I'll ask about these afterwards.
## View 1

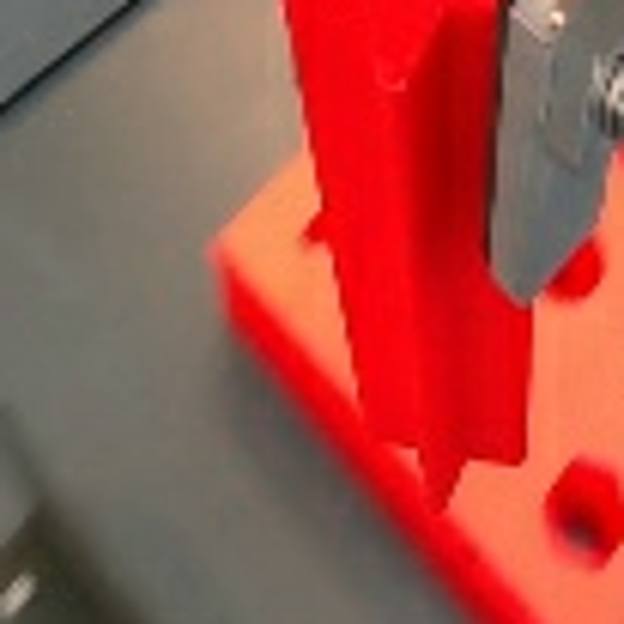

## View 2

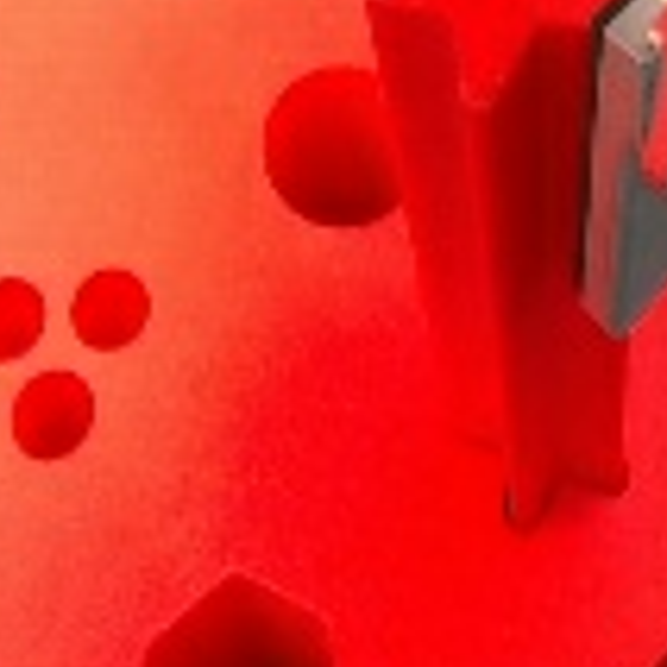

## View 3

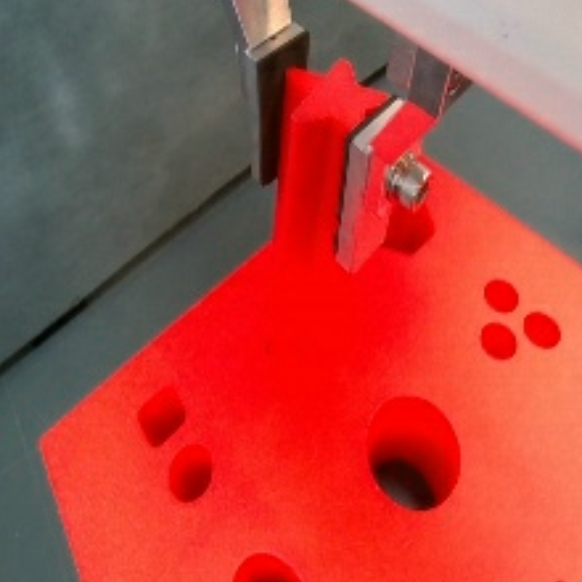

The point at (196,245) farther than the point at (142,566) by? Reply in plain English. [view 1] The gap is 7.0 centimetres.
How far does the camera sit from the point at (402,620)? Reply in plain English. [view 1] Somewhere near 42.1 centimetres.
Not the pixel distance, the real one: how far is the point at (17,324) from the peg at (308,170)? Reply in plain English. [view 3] Close to 22.4 centimetres.
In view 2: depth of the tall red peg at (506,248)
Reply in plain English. Around 13.3 centimetres.
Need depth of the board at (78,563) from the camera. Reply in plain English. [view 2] Roughly 18.6 centimetres.
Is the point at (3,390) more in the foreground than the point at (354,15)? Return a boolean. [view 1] false
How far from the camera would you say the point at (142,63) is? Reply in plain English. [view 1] Approximately 56.4 centimetres.
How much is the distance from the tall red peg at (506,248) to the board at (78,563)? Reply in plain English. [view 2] Estimated: 9.6 centimetres.
